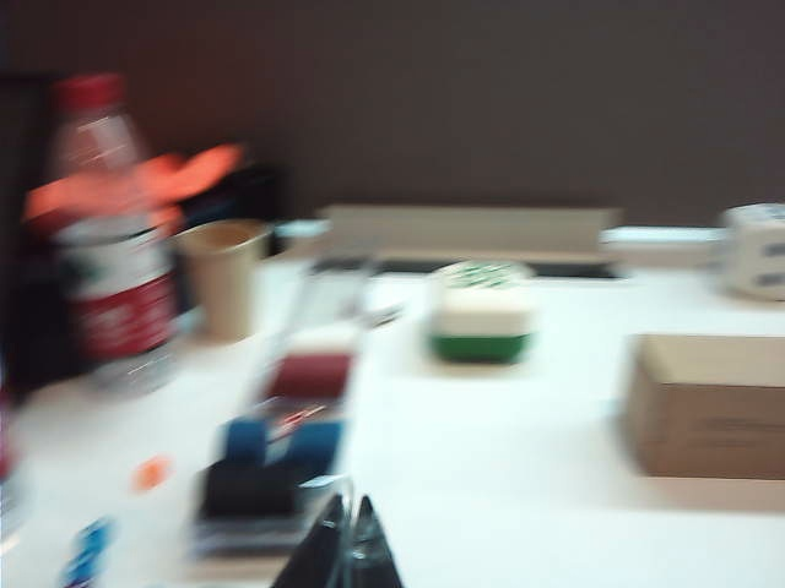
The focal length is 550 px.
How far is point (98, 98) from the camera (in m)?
0.363
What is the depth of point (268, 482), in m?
0.289
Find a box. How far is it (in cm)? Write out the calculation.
Location: (704, 409)
Edge pixels: (702, 475), (705, 336)
Size in the image = sqrt((705 - 702)^2 + (475 - 336)^2) = 139 px
Physical size: about 8.8 cm
Depth = focal length * physical size / size in the image = 550 * 8.8 / 139 = 34.8 cm
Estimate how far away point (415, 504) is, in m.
0.328
